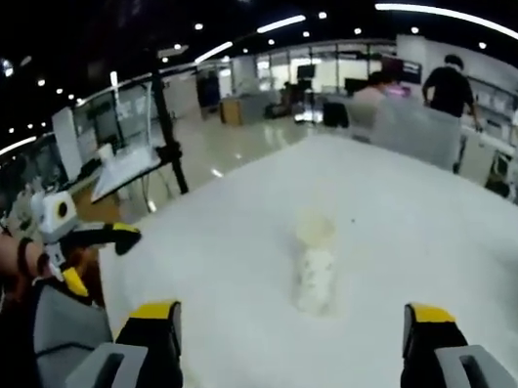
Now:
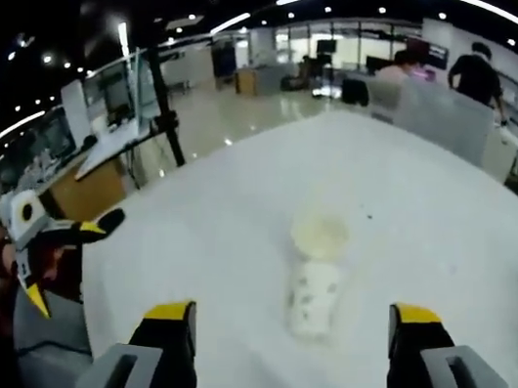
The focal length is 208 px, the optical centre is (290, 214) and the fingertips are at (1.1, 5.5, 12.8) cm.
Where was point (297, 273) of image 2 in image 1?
[301, 259]
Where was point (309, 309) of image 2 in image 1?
[313, 284]
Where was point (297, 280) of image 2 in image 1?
[303, 264]
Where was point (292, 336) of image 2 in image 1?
[302, 312]
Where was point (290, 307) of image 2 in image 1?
[298, 285]
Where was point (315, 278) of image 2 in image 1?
[315, 260]
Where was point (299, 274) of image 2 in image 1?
[303, 259]
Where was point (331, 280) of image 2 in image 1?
[328, 261]
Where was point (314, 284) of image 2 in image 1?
[315, 265]
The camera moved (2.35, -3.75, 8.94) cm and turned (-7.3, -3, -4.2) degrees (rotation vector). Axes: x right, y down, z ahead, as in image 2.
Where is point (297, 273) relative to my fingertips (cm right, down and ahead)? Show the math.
Same point in image 1: (301, 259)
Lens distortion: small
Corrected for the turn = (301, 259) rotated by (7.3, 3, 4.2) degrees = (309, 233)
Disparity in y = 233 - 273 = -40 px
Pixels from centre = 233 - 214 = 19 px
Depth = (focal length * move down - pixels from centre * move ahead) / disparity = (208 * (-3.75) - 19 * 8.94) / (-40) = (-780 - 169.86) / (-40) = -949.86 / (-40) = 23.7 cm
Right of the camera = (x - centre x) * depth / focal length = (297 - 290) * 23.7 / 208 = 0.8 cm
Down from the camera = (y - centre y) * depth / focal length = (273 - 214) * 23.7 / 208 = 6.7 cm
From the fingertips = (right, down, depth) - fingertips = (0.8, 6.7, 23.7) - (1.1, 5.5, 12.8) = (-0.3, 1.2, 10.9) cm
Between the fingers? no
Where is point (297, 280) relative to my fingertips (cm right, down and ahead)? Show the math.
Same point in image 1: (303, 264)
Lens distortion: small
Corrected for the turn = (303, 264) rotated by (7.3, 3, 4.2) degrees = (311, 238)
Disparity in y = 238 - 280 = -42 px
Pixels from centre = 238 - 214 = 24 px
Depth = (focal length * move down - pixels from centre * move ahead) / disparity = (208 * (-3.75) - 24 * 8.94) / (-42) = (-780 - 214.56) / (-42) = -994.56 / (-42) = 23.7 cm
Right of the camera ≈ 0.9 cm
Down from the camera ≈ 7.8 cm
From the fingertips = (right, down, depth) - fingertips = (0.9, 7.8, 23.7) - (1.1, 5.5, 12.8) = (-0.2, 2.3, 10.9) cm
Between the fingers? no
